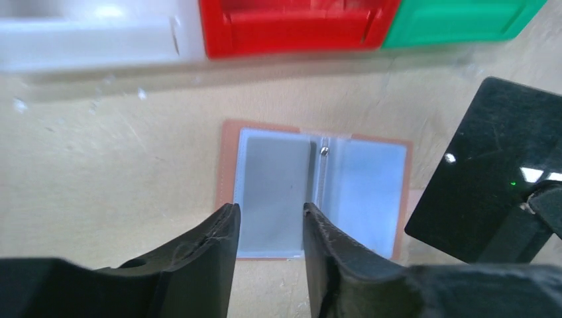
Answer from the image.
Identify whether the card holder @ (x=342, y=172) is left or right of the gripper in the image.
right
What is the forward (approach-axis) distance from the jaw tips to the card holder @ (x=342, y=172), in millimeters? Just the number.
68
